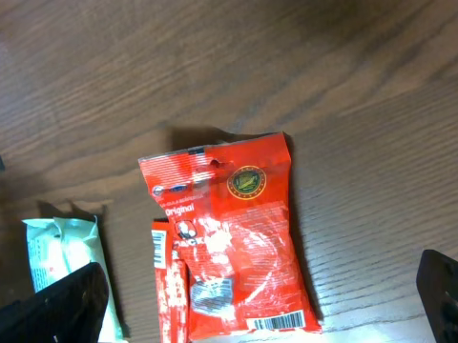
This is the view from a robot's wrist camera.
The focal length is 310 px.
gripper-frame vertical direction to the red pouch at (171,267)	down
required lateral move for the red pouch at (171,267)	left
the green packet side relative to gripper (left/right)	left
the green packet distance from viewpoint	28 centimeters
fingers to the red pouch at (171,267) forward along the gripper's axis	14 centimeters
